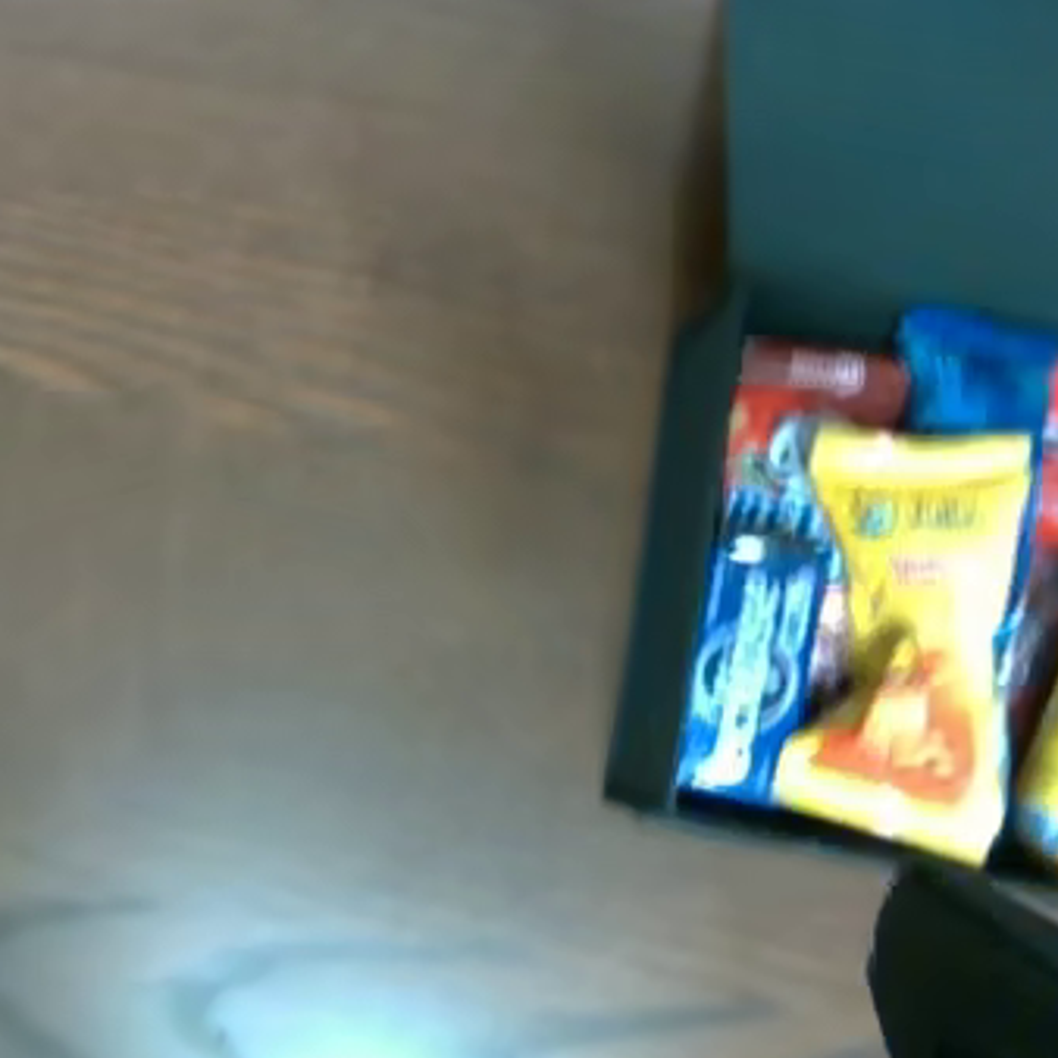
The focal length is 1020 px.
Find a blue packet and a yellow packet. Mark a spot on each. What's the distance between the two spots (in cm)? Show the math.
Blue packet: at (771, 574), depth ~ 31.0 cm
Yellow packet: at (896, 768), depth ~ 29.4 cm
Difference in the image plane ~ 6.4 cm
Depth difference = 31.0 - 29.4 = 1.6 cm
Total distance = sqrt(difference in the image plane**2 + depth difference**2) = sqrt(6.4**2 + 1.6**2) = 6.6 cm
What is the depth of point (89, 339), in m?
0.405
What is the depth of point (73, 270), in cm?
41.0
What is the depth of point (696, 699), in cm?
31.1
